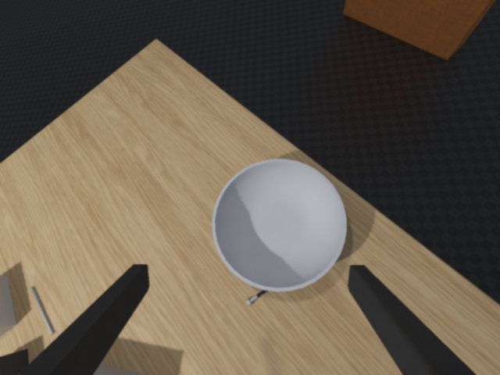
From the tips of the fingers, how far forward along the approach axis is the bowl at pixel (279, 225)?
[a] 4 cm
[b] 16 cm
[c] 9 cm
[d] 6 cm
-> b
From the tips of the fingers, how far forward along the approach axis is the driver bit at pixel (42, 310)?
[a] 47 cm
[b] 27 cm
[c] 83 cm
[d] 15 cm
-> d
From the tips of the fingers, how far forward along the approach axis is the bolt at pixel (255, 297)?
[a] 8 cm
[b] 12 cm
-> b
